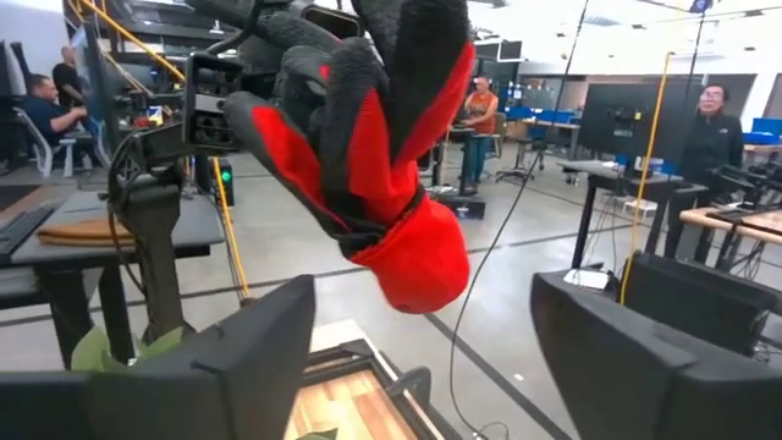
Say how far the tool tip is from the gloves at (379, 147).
7 centimeters.
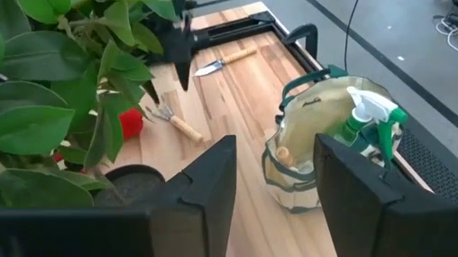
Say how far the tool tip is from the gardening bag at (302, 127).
34 centimeters.
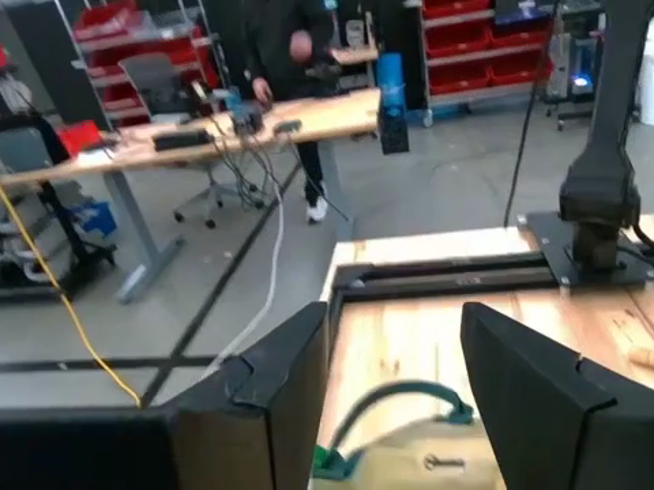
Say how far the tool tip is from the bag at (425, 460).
23 centimeters.
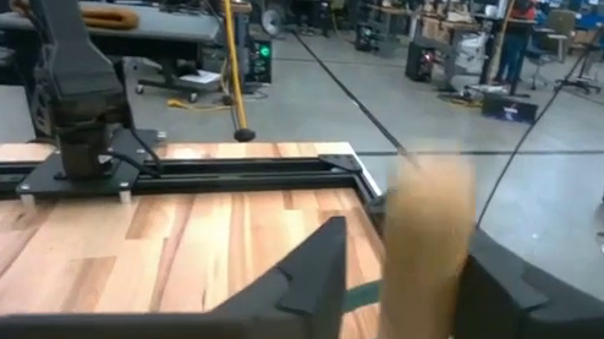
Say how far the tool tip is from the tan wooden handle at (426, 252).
3 centimeters.
